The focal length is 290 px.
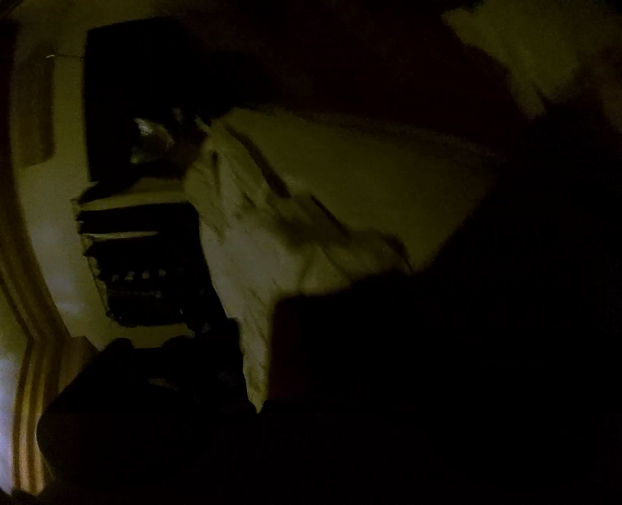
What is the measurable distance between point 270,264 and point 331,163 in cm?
19.4

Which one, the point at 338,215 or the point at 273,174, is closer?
the point at 338,215

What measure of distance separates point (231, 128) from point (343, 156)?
23.35 inches

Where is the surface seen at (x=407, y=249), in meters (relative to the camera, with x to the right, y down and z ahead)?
(0.105, -0.005, 0.347)

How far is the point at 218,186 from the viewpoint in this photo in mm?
773

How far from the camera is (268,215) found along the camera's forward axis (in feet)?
1.600

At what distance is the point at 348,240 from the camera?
14.97 inches

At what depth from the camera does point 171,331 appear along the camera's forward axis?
108.53 inches

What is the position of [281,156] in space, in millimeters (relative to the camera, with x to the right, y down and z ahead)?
(-86, -209, 603)

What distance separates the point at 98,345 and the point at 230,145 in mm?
3128

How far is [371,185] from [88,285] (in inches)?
110.99

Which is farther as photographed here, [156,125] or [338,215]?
[156,125]

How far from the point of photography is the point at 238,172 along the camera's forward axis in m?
0.677

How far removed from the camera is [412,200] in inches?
13.62

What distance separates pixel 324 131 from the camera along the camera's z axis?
50.6 cm

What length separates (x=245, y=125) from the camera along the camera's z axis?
79.1 cm

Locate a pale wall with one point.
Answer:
(58,194)

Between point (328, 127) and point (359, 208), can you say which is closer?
point (359, 208)
